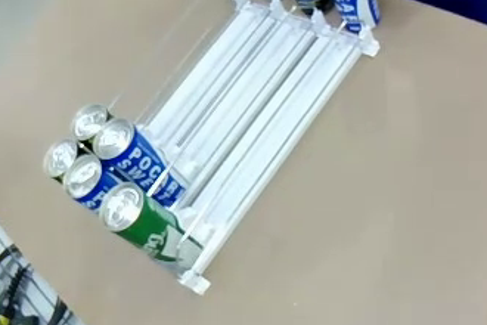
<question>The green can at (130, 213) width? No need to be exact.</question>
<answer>2 inches</answer>
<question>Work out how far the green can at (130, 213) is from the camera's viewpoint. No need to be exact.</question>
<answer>20 inches</answer>
